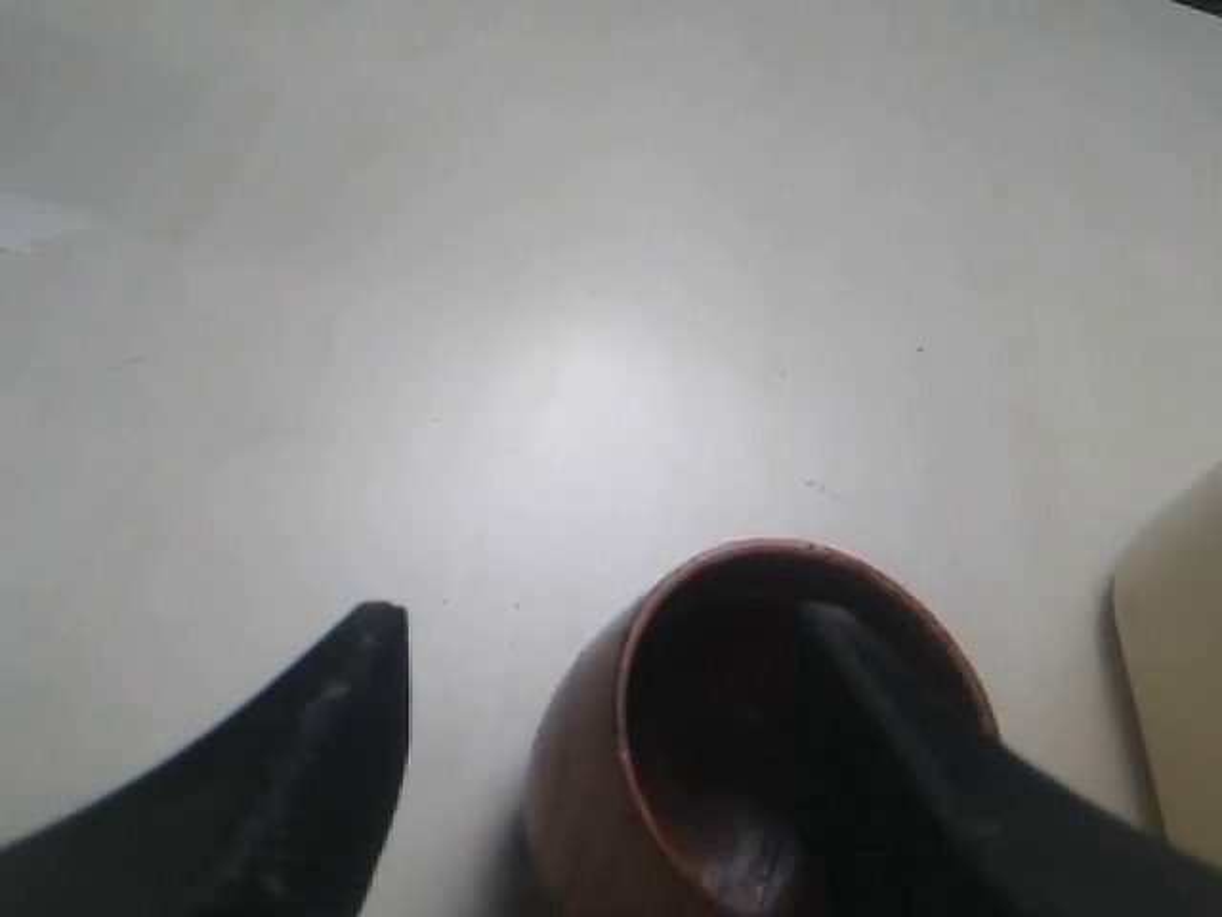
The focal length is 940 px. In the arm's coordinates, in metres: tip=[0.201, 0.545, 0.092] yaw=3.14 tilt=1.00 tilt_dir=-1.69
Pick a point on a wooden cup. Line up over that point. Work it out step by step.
Wooden cup: pixel (594, 765)
Spot straight below the gripper: (543, 783)
Gap right in the picture ≈ 0.006 m
Gap up in the picture ≈ -0.001 m
Picture right, in the arm's axes = (cos(yaw), sin(yaw)) = (cos(3.14), sin(3.14)) = (-1.000, 0.002)
Picture up, in the arm's axes = (-sin(yaw), cos(yaw)) = (-0.002, -1.000)
Move = gap right × picture right + gap up × picture up = 0.006 × (-1.000, 0.002) + (-0.001) × (-0.002, -1.000) = (-0.006, 0.001) m
Target = tip + move = (0.201, 0.545) + (-0.006, 0.001) = (0.195, 0.546) m
Distance to move = √((-0.006)² + 0.001²) = 0.006 m
Lined up before the move (within 0.02 m)? 0.006 < 0.02, so yes
